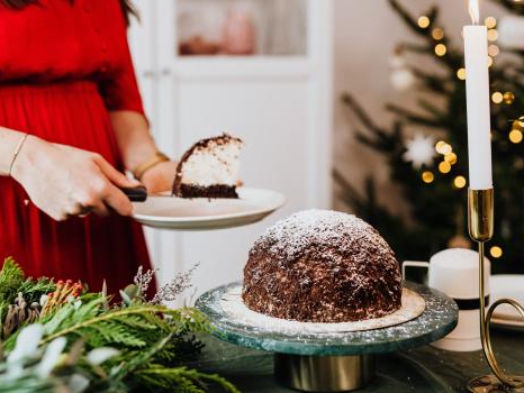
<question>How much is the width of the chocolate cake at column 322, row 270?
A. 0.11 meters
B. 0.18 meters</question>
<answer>B.</answer>
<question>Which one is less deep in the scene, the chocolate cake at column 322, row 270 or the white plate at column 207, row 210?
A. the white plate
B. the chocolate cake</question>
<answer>B.</answer>
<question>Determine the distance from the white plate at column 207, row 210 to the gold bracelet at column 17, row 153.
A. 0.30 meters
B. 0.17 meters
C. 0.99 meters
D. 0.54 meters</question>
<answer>A.</answer>
